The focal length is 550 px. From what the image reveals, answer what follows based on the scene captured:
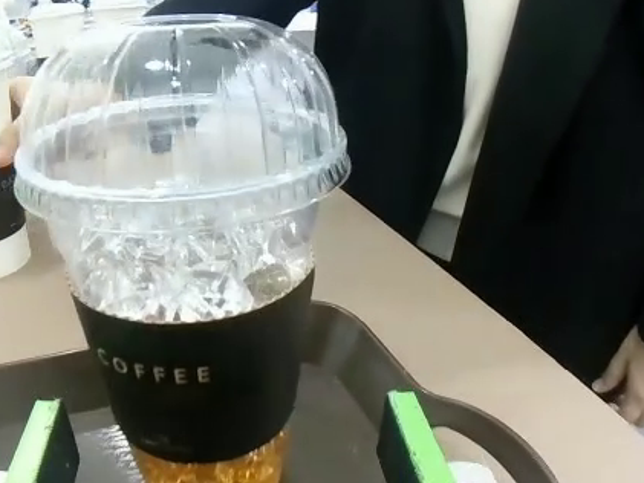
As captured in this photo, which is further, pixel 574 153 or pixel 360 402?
pixel 574 153

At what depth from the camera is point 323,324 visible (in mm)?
294

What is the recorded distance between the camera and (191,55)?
120 millimetres

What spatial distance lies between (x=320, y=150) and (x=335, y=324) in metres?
0.173

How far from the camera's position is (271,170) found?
123mm

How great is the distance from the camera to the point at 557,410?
25.9cm

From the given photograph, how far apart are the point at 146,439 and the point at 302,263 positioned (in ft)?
0.249

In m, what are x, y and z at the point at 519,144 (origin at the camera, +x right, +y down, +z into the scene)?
(0.139, -0.068, 0.369)

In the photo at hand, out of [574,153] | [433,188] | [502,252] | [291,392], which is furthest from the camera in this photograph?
[433,188]

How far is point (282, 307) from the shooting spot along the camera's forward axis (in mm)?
148

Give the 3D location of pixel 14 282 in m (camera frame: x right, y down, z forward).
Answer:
(-0.226, 0.030, 0.364)

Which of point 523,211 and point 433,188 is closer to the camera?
point 523,211

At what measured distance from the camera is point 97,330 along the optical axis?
5.52 inches

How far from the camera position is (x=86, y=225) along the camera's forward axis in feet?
0.394

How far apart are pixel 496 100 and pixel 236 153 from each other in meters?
0.300

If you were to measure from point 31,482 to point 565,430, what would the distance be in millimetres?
242

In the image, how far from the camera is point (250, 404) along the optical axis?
15.9 centimetres
